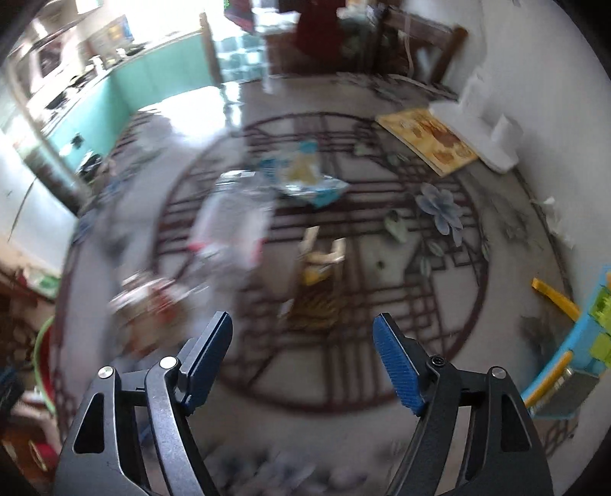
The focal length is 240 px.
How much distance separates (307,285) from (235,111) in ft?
1.21

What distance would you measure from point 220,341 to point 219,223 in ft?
0.41

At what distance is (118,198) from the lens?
0.30 m

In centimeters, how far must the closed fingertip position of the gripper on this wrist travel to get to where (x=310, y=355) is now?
9.1

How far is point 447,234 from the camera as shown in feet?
0.81

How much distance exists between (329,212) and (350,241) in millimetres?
44

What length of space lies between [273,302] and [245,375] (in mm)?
77

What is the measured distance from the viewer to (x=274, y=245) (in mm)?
249

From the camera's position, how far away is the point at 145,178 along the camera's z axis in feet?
1.03

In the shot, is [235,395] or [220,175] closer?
[235,395]

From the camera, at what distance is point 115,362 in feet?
0.62

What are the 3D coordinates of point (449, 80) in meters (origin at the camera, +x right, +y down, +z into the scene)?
(0.422, -0.485, 0.435)

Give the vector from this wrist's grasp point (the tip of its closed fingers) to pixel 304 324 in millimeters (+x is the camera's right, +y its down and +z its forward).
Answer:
(1, 28, 65)

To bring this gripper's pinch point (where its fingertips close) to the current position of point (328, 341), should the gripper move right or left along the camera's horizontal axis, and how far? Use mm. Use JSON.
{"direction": "right", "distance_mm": 24}

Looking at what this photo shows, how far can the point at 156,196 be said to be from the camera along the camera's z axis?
0.963 feet

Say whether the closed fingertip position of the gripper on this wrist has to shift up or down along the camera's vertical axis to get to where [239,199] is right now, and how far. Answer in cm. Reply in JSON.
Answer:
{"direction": "up", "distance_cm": 8.4}

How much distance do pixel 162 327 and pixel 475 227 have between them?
362 mm

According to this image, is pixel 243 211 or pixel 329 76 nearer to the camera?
pixel 243 211

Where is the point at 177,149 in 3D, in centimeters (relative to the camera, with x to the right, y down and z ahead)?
(-21.6, -17.5, 33.9)

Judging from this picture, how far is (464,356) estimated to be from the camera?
0.18 meters

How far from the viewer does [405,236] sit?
0.25 meters

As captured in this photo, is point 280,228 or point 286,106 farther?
point 286,106

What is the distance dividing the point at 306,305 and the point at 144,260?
0.687 ft

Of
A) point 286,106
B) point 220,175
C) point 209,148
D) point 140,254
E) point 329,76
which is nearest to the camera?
point 140,254

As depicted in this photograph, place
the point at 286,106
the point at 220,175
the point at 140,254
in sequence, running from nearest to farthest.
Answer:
the point at 140,254 < the point at 220,175 < the point at 286,106

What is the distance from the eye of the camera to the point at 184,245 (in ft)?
0.83

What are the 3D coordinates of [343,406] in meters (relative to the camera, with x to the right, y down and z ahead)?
(0.038, 0.141, 0.174)
